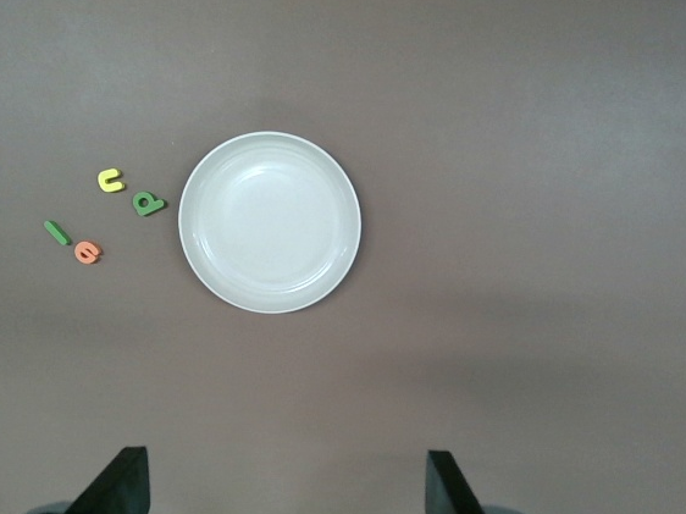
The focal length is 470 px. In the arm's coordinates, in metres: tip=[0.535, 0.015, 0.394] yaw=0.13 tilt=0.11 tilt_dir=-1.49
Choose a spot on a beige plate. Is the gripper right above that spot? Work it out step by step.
Beige plate: at (269, 221)
Going straight down, the gripper lands at: (311, 265)
Gap right in the picture: about -0.047 m
Gap up in the picture: about 0.050 m
Picture right, in the arm's axes = (cos(yaw), sin(yaw)) = (cos(0.13), sin(0.13)) = (0.992, 0.130)
Picture up, in the arm's axes = (-sin(yaw), cos(yaw)) = (-0.130, 0.992)
Move = gap right * picture right + gap up * picture up = -0.047 * (0.992, 0.130) + 0.050 * (-0.130, 0.992) = (-0.053, 0.043) m
Target = tip + move = (0.535, 0.015) + (-0.053, 0.043) = (0.482, 0.058) m
Distance to move = sqrt((-0.053)^2 + 0.043^2) = 0.068 m
Lined up (within 0.02 m)? 0.068 >= 0.02, so no
